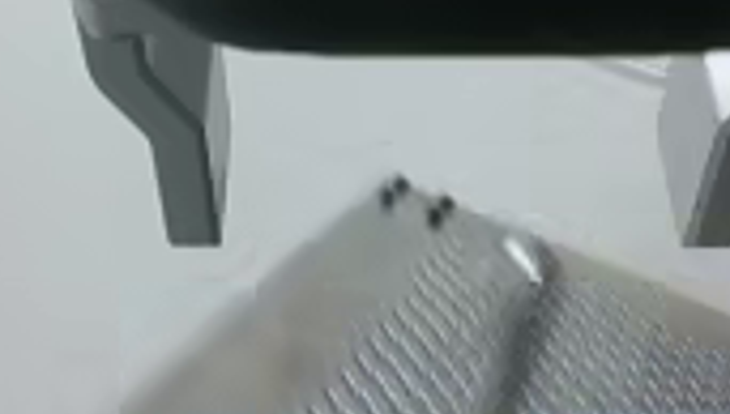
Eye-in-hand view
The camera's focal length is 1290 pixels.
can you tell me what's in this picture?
a blurry close-up shows a flat greyish object with a ridged, shiny texture and some black dots near its corner, lying on a pale surface beneath a gripper.
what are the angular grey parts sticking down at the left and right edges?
they look like the fingers of a gripper.
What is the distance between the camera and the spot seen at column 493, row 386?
Estimated at 290 mm.
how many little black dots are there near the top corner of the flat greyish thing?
there are four little black dots.
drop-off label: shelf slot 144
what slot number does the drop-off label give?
the label says slot 144.
